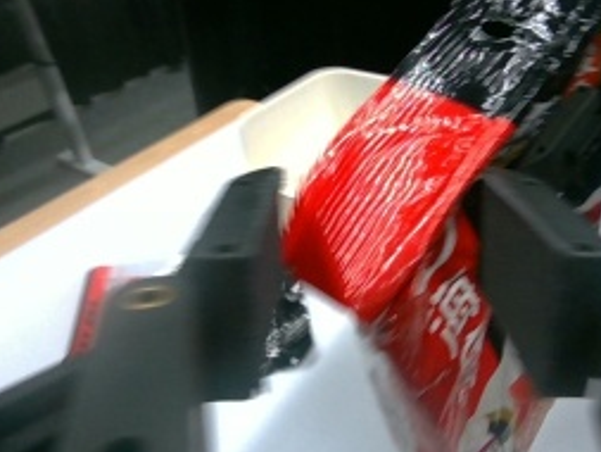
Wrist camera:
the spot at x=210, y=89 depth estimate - 156 cm
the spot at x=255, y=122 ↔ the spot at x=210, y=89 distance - 119 cm
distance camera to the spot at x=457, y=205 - 12 cm
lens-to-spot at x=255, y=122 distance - 43 cm
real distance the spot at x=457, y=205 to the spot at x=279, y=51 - 137 cm
